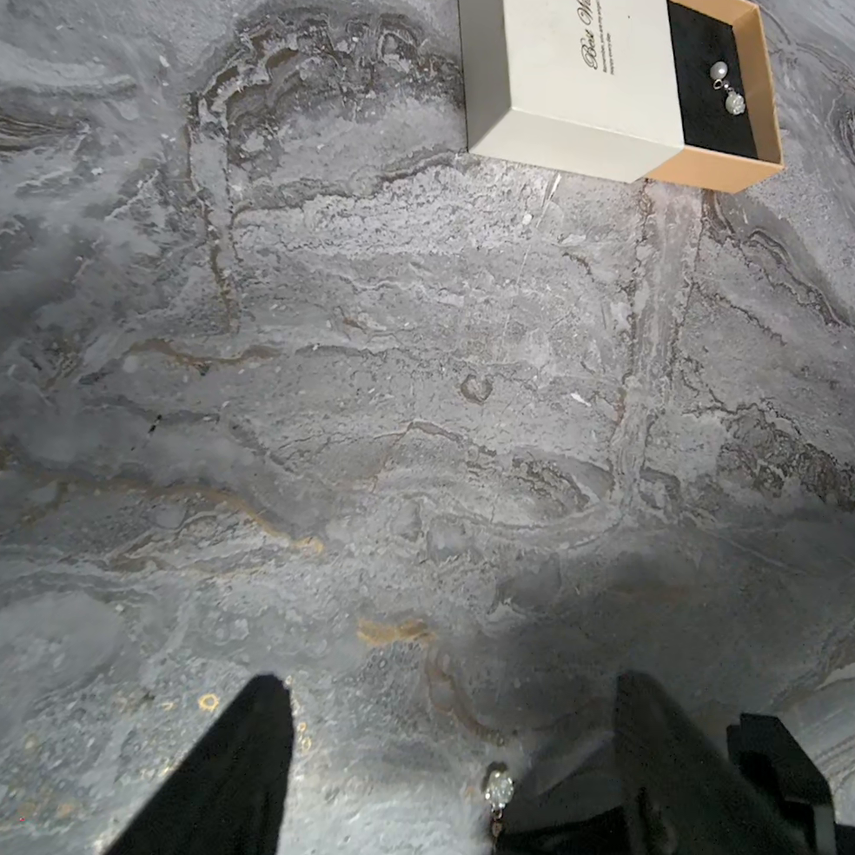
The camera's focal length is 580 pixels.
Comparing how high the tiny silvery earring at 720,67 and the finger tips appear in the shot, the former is higher.
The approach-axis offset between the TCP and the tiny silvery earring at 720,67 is 27cm.
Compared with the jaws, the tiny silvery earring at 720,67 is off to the right.
